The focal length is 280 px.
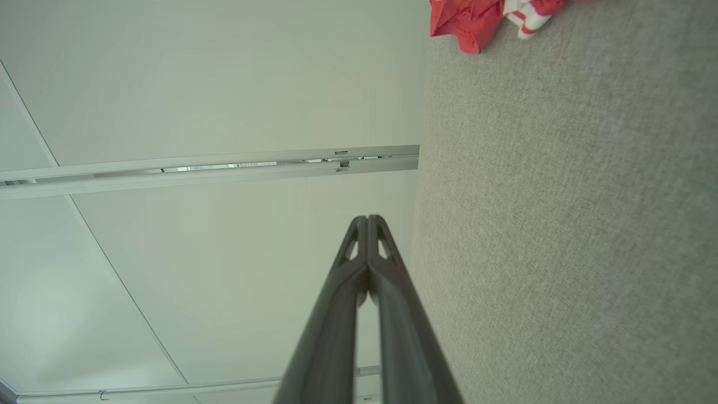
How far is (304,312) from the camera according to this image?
1040 millimetres

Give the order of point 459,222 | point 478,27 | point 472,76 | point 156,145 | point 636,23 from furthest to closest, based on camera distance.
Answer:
point 156,145 > point 459,222 > point 472,76 > point 478,27 > point 636,23

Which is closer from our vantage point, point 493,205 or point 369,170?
point 493,205

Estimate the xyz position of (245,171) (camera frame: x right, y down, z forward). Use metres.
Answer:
(-0.316, -0.083, 0.769)

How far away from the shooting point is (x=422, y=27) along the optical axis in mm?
635

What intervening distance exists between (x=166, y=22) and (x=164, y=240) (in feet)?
1.99

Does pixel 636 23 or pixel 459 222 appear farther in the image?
pixel 459 222

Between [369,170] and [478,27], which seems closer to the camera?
[478,27]

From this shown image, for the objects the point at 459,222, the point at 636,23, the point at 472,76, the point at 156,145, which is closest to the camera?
the point at 636,23

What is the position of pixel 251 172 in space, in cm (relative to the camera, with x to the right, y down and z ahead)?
(-30.1, -8.2, 77.1)

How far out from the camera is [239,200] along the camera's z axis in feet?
2.66

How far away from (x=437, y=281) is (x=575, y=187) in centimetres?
23.0

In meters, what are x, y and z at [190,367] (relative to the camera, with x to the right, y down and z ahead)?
(-0.723, 0.708, 1.156)

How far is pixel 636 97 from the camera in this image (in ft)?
0.37

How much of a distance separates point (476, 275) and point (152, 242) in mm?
964

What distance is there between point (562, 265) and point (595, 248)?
0.03 meters

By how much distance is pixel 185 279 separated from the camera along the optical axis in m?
0.93

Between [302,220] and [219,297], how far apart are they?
1.456 ft

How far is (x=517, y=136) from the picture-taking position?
188 mm

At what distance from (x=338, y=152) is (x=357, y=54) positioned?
0.25 m

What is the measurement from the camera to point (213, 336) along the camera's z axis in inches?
42.15

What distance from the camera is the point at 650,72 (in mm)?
106

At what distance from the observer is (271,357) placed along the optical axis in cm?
117.1
